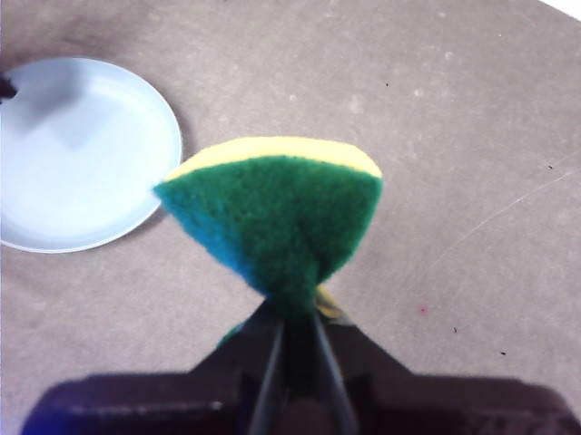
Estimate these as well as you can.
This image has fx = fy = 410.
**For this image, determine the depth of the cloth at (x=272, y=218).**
It's about 9.8 cm away.

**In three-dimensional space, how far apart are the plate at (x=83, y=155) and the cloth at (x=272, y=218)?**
approx 36.4 cm

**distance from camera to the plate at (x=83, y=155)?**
Maybe 39.6 cm.

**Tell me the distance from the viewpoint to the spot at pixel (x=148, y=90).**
Approximately 41.7 cm.

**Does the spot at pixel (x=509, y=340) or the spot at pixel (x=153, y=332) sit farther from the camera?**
The spot at pixel (x=509, y=340) sits farther back.

